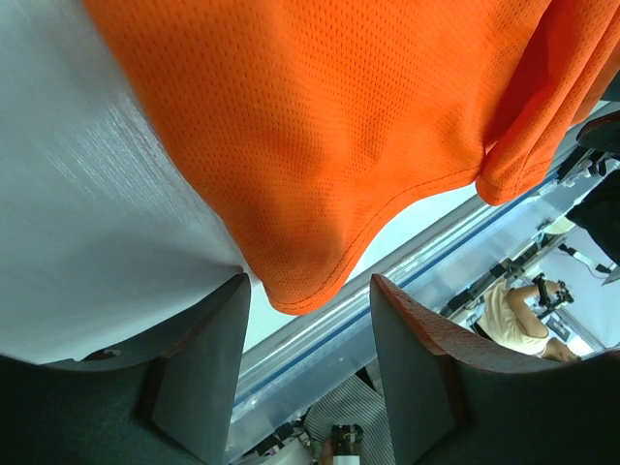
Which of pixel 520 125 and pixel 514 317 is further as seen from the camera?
pixel 514 317

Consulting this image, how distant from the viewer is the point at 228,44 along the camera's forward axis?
0.07m

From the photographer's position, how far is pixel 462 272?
1.761 ft

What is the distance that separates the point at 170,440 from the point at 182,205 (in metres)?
0.06

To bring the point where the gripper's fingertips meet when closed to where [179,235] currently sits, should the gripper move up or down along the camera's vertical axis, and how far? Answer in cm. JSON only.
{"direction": "up", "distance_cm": 2.0}

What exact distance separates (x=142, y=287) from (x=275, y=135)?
0.06 metres

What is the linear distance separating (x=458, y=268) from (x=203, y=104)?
474mm

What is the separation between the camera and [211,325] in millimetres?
94

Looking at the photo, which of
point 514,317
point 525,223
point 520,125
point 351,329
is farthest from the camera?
point 514,317

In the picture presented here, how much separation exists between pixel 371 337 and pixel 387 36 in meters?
0.43

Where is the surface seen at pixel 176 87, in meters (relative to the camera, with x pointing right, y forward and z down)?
(-0.023, 0.069, -0.029)

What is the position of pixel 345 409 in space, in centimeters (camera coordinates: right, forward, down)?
(10.4, 89.4, 39.0)

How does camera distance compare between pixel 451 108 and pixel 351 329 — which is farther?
pixel 351 329

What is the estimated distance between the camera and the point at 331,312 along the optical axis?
27.5cm

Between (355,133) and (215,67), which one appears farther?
(355,133)

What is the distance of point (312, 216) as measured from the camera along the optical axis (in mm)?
124

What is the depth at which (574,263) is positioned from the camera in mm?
2995

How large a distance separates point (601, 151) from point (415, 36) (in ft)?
1.24

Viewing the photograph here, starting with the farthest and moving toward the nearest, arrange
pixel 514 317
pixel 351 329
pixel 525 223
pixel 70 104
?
pixel 514 317 > pixel 525 223 > pixel 351 329 > pixel 70 104

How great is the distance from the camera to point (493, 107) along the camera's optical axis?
133 millimetres

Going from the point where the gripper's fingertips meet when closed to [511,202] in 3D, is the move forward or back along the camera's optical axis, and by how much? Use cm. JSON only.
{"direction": "forward", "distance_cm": 21.2}

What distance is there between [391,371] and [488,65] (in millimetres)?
100

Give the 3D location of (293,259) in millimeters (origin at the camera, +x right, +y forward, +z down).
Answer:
(-3, 131, 5)

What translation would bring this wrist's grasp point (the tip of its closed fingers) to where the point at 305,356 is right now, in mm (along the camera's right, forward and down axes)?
(5, 183, 80)

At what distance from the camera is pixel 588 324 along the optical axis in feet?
9.55

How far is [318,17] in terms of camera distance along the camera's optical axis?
7.4 cm

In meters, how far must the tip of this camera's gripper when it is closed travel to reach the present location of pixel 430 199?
0.11
